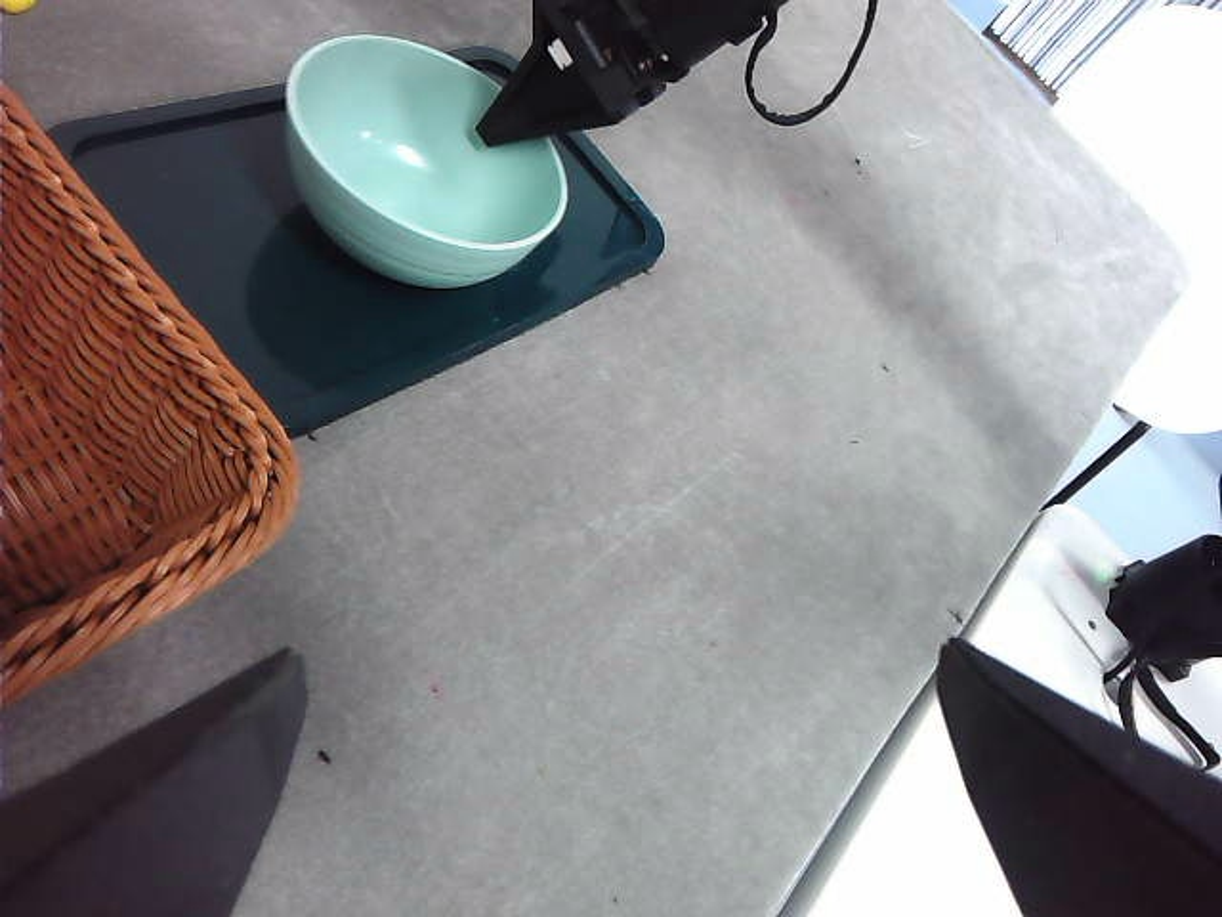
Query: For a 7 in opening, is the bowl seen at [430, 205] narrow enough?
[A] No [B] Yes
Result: [B]
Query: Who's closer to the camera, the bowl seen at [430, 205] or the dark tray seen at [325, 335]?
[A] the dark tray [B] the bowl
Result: [A]
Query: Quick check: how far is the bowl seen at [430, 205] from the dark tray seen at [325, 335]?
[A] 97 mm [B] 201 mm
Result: [A]
